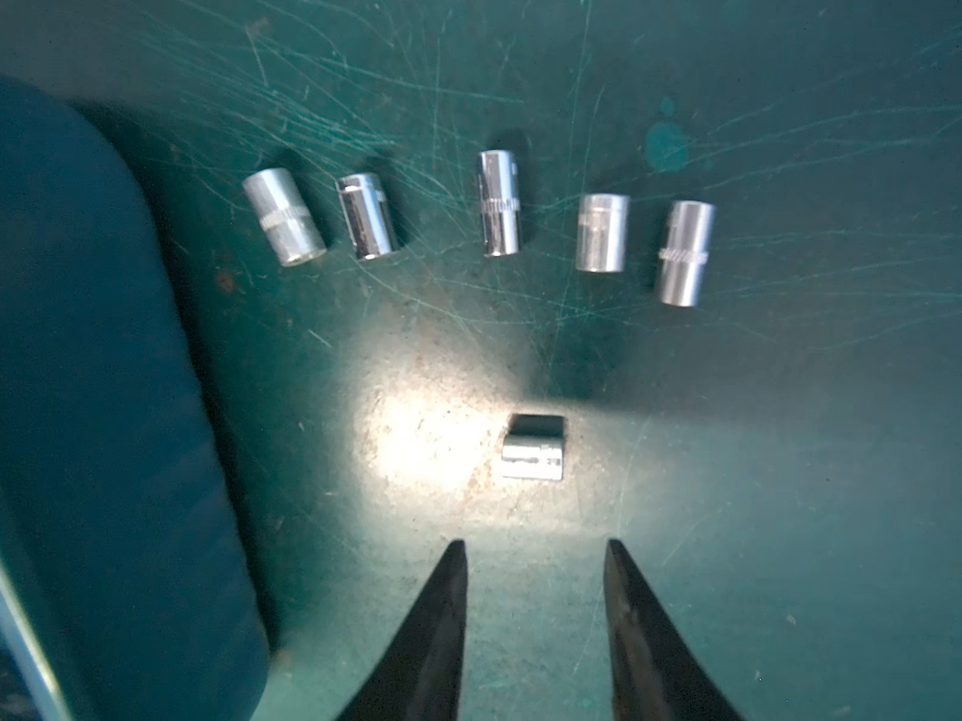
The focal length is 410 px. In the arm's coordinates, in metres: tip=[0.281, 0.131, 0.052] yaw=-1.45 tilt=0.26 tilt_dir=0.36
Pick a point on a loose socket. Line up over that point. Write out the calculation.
Loose socket: pixel (534, 458)
Spot straight below the gripper: (533, 481)
Error right in the picture ≈ 0.001 m
Error up in the picture ≈ 0.014 m
Picture right, in the arm's axes = (cos(yaw), sin(yaw)) = (cos(-1.45), sin(-1.45)) = (0.121, -0.993)
Picture up, in the arm's axes = (-sin(yaw), cos(yaw)) = (0.993, 0.121)
Move = error right * picture right + error up * picture up = 0.001 * (0.121, -0.993) + 0.014 * (0.993, 0.121) = (0.014, 0.001) m
New position = tip + move = (0.281, 0.131) + (0.014, 0.001) = (0.295, 0.132) m
Distance to move = sqrt(0.014^2 + 0.001^2) = 0.014 m
Lined up already (within 0.02 m)? 0.014 < 0.02, so yes
